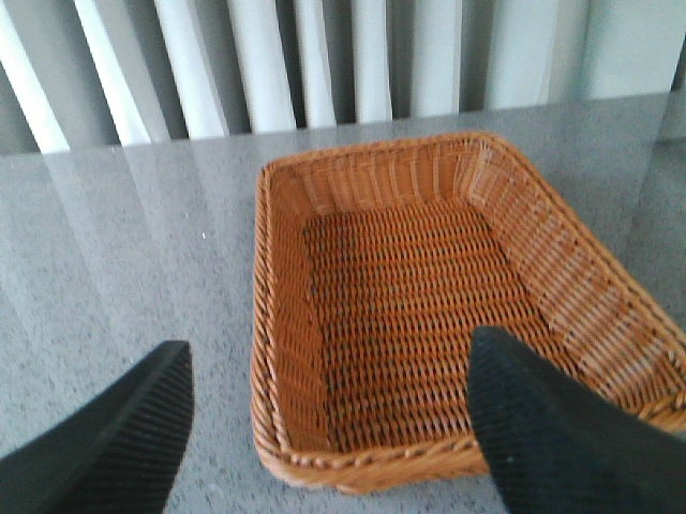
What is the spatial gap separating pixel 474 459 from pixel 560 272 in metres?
0.191

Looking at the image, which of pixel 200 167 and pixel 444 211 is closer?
pixel 444 211

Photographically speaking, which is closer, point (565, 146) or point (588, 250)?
point (588, 250)

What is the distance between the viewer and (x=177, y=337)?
0.413 meters

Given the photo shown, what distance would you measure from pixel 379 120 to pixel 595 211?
1.079 ft

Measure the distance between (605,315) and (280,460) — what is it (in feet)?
0.743

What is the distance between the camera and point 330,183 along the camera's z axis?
1.711 feet

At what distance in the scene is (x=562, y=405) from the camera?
0.081 meters

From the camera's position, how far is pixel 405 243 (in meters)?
0.473

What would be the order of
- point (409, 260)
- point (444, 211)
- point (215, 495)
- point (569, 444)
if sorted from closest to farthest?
point (569, 444)
point (215, 495)
point (409, 260)
point (444, 211)

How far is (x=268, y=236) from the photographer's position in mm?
404

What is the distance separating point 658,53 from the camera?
0.692 metres

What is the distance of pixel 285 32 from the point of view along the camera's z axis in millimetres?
686

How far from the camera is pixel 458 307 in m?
0.403

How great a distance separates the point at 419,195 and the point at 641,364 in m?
0.267

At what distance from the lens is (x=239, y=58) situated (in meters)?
0.694

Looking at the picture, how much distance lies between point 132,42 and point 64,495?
68.6 cm

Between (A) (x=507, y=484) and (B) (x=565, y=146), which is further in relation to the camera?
(B) (x=565, y=146)

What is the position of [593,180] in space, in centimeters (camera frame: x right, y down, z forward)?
(26.9, -5.7, 57.1)

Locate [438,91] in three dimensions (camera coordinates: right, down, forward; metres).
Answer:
(0.131, -0.195, 0.725)

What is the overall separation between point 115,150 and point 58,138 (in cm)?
7.6

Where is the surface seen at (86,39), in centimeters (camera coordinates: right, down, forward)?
(-33.2, -25.0, 68.3)

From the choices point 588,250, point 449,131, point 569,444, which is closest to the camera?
point 569,444
